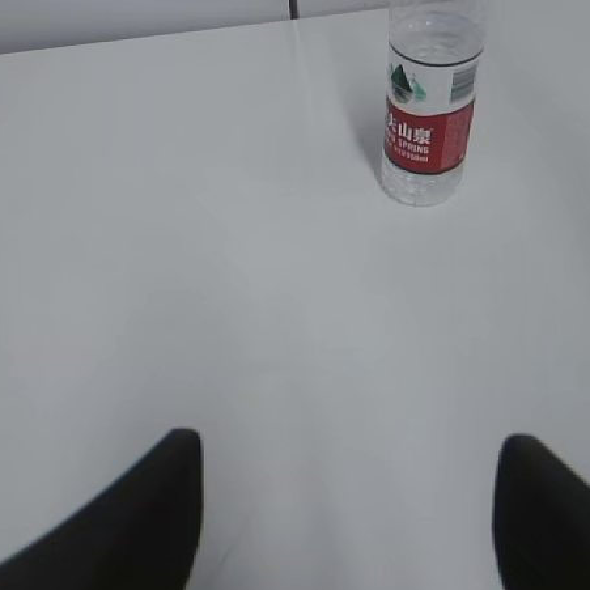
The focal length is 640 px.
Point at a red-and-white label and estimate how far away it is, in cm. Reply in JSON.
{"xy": [428, 97], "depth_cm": 40.7}
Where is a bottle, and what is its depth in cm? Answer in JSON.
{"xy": [437, 35], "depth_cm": 38.7}
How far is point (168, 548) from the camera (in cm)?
9.9
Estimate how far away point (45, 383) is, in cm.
39.1
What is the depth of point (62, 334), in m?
0.415
